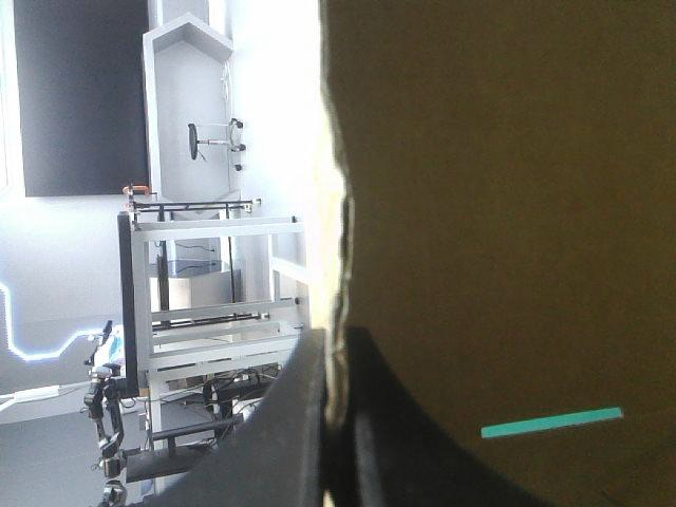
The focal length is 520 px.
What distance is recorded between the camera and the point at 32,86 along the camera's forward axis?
4.726m

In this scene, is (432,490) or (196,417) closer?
(432,490)

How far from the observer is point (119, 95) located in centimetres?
504.3

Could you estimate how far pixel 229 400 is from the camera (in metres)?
3.396

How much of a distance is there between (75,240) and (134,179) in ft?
2.509

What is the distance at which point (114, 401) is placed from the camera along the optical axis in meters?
2.857

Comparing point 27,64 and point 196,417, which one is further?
point 27,64

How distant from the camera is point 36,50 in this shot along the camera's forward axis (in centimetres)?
476.7

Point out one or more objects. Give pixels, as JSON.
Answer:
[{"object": "board", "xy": [507, 211]}]

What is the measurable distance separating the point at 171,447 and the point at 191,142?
3223mm

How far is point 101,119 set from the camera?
16.188 ft

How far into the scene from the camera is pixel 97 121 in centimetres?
491.3

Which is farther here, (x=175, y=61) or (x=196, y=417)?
(x=175, y=61)

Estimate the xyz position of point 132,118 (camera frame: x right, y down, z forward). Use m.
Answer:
(-1.939, -1.049, 5.064)

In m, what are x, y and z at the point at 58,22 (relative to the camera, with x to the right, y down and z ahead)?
(-2.546, -1.898, 4.885)

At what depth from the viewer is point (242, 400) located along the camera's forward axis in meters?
3.385

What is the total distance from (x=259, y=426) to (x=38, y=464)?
4598 mm

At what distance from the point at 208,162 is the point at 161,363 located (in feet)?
9.621
